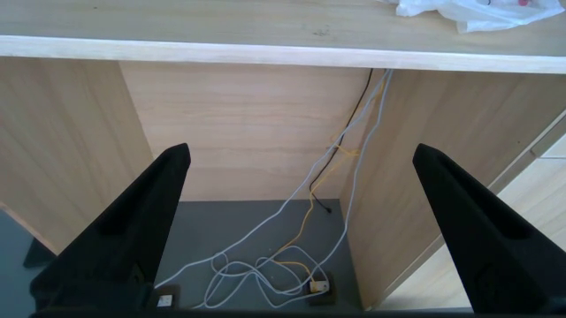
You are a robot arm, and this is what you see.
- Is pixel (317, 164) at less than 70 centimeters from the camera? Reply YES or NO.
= NO.
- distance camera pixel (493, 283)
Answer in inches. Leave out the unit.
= 3.2
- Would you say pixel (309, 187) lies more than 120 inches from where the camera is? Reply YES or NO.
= NO.
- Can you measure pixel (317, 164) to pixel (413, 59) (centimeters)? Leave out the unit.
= 89.7
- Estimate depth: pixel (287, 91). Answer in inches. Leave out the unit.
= 35.6
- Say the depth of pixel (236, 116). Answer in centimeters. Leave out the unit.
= 96.1
